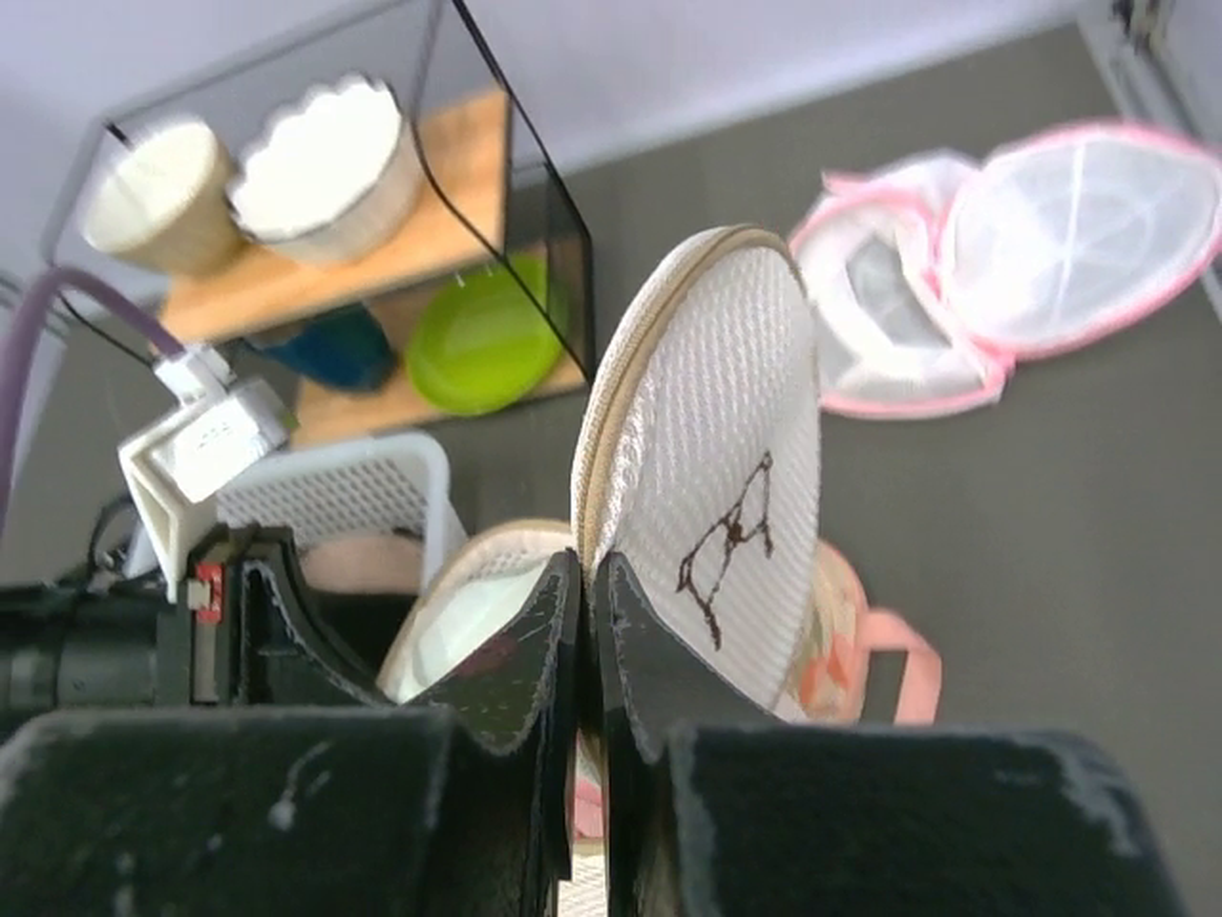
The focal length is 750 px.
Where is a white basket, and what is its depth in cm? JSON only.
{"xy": [388, 482], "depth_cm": 53.2}
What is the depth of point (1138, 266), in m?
0.433
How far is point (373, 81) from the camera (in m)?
0.506
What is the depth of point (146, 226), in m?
0.510
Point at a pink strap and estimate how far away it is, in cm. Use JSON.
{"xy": [884, 631], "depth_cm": 42.2}
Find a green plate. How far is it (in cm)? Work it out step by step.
Pixel: (482, 348)
Endpoints: (420, 390), (534, 303)
Apparent size = √((534 − 420)² + (390 − 303)²) = 143 px
Actual size ≈ 11.9 cm
Distance = focal length × actual size ÷ apparent size = 750 × 11.9 ÷ 143 = 62.4 cm
